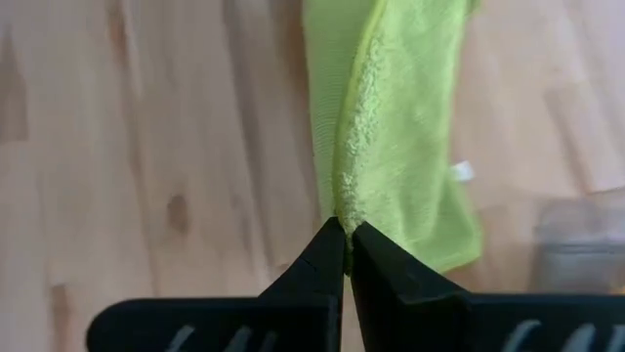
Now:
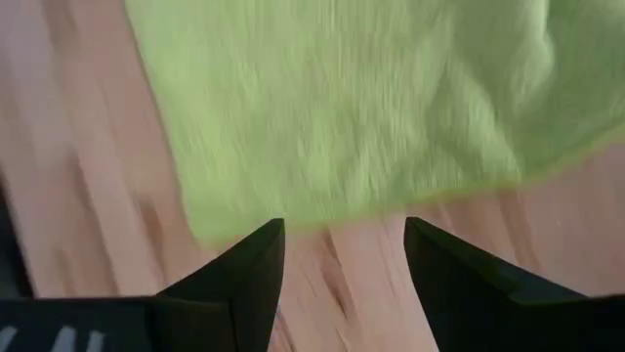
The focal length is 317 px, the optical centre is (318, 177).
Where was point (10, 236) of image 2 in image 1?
out of view
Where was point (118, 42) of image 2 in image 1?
[68, 153]
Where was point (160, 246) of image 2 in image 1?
[64, 333]
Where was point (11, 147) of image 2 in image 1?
out of view
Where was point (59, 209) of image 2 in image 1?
out of view
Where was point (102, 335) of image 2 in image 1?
on the gripper
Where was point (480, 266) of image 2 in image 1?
on the gripper
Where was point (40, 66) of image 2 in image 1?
out of view
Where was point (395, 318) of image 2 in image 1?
out of view
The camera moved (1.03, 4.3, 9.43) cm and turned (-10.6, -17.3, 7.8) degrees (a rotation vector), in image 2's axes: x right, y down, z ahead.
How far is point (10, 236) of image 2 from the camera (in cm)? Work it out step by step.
Match in image 1: out of view, so can't triangulate
Depth ≈ 27.0 cm
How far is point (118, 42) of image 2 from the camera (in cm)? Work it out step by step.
Match in image 1: (68, 153)
Lens distortion: small
Corrected for the turn = (68, 153) rotated by (10.6, 17.3, -7.8) degrees = (189, 125)
Disparity in y = 125 - 42 = 83 px
Pixels from centre = 125 - 177 = -52 px
Depth = (focal length · move down - pixels from centre · move ahead) / disparity = (317 · 4.3 - (-52) · 9.43) / 83 = (1363.1 - (-490.36)) / 83 = 1853.46 / 83 = 22.3 cm
